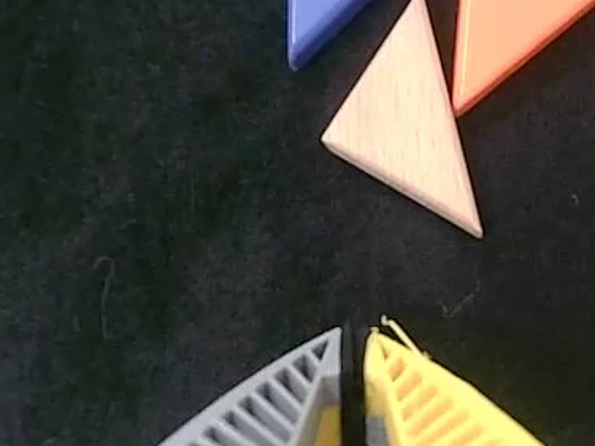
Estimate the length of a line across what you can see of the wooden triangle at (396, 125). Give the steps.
True size ≈ 2.8 cm
Edge pixels: (323, 144), (453, 112)
Size in the image = √((453 - 323)² + (144 - 112)²) = 134 px
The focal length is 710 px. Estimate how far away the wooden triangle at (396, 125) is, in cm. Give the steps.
Depth = focal length × true size / size in the image = 710 × 2.8 / 134 = 14.8 cm
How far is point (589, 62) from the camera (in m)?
0.151
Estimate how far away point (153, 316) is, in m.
0.145
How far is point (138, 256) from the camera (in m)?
0.147
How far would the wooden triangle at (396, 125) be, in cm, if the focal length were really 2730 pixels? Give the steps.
Depth = focal length × true size / size in the image = 2730 × 2.8 / 134 = 57.0 cm
